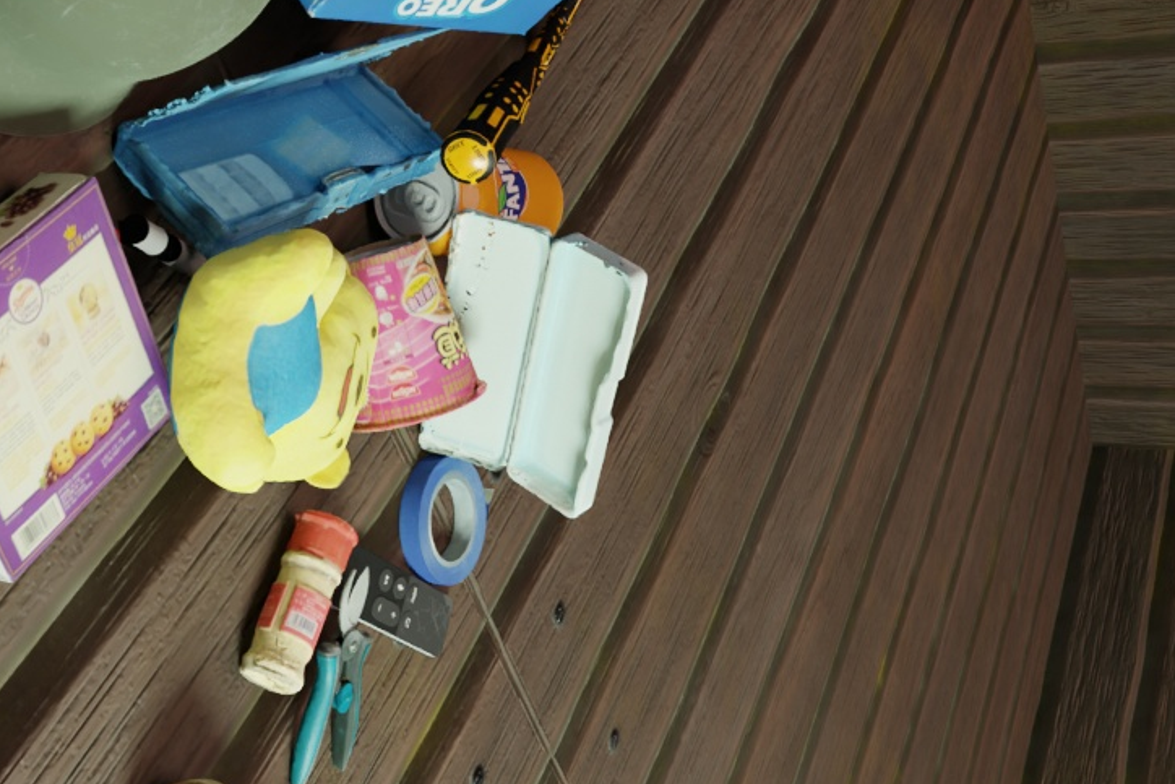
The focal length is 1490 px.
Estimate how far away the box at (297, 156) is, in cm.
86.2
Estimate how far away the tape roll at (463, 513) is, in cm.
107.6
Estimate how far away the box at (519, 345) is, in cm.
99.5
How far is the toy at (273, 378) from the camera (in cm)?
83.9
